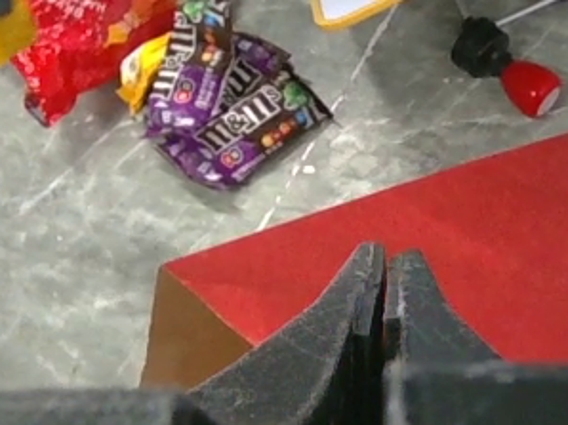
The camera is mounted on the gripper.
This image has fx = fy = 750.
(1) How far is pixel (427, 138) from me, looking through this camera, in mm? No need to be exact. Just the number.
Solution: 535
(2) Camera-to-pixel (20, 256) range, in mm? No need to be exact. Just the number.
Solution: 636
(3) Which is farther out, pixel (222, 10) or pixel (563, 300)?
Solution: pixel (222, 10)
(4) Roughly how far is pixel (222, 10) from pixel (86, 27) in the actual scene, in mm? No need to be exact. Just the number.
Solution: 115
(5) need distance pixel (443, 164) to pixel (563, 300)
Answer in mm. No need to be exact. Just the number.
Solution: 228
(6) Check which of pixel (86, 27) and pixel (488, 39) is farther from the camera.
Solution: pixel (86, 27)
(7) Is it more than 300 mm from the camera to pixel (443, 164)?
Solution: Yes.
